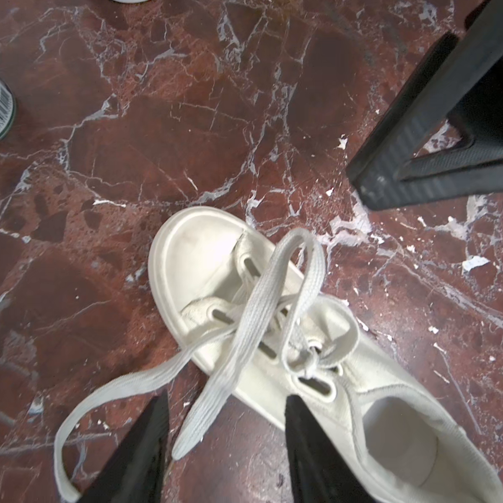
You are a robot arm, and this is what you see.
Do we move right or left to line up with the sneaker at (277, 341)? Right
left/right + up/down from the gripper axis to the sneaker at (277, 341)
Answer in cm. 3.1 centimetres right / 3.0 centimetres down
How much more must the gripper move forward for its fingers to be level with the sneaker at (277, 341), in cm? 6.3 centimetres
